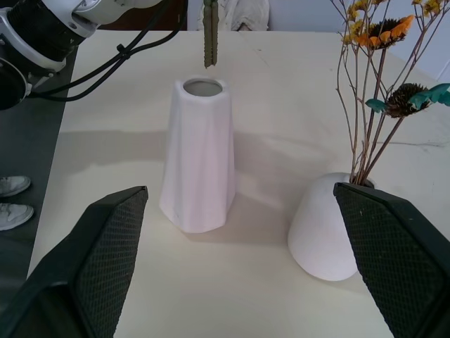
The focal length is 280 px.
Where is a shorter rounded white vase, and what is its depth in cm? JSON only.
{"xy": [319, 246], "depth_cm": 25.2}
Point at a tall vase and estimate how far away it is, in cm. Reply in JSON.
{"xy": [199, 189], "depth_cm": 25.9}
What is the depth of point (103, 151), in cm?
36.4
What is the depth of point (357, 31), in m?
0.219
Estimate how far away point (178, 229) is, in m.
0.288
